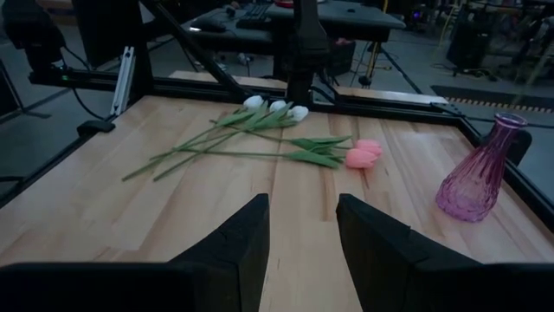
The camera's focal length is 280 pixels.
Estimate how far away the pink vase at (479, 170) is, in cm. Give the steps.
Actual span ≈ 14.9 cm
Edge pixels: (456, 218), (508, 113)
Span in the image = √((508 − 456)² + (218 − 113)²) = 117 px
Distance = focal length × actual span ÷ span in the image = 280 × 14.9 ÷ 117 = 35.7 cm
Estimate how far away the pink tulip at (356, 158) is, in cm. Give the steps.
Actual span ≈ 5.3 cm
Edge pixels: (345, 158), (376, 158)
Span in the image = 376 − 345 = 31 px
Distance = focal length × actual span ÷ span in the image = 280 × 5.3 ÷ 31 = 47.9 cm
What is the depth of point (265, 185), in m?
0.420
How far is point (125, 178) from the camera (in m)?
0.409
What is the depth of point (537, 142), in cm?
232.7
